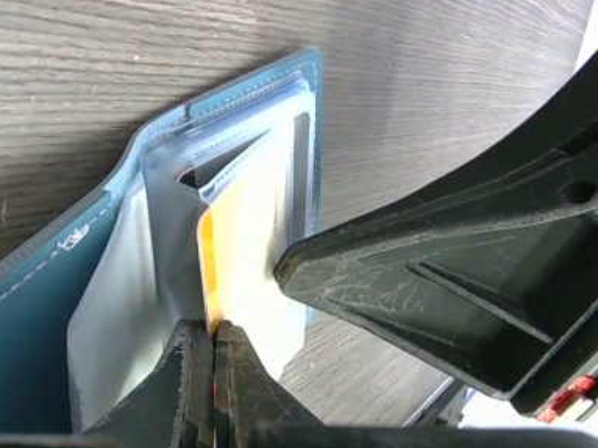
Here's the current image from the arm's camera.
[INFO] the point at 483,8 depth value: 33.4 cm
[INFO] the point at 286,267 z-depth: 17.7 cm
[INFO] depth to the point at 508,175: 18.0 cm
